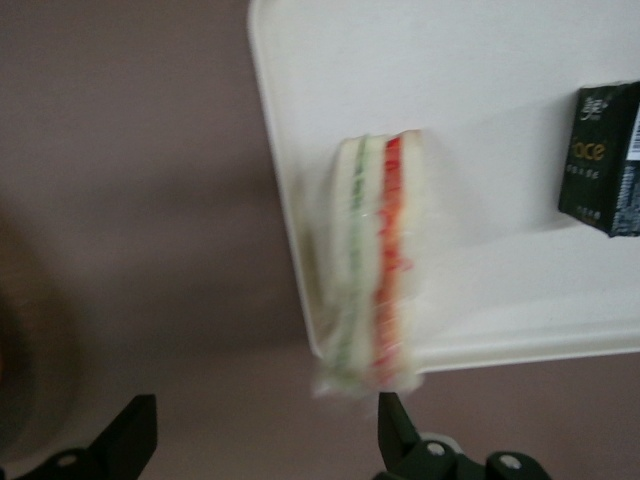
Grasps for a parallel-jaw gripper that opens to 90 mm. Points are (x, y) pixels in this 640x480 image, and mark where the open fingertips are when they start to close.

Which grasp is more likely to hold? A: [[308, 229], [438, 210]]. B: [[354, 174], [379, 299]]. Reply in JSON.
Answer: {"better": "A", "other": "too_narrow"}

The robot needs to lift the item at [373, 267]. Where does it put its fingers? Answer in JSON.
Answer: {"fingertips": [[311, 265], [422, 264]]}

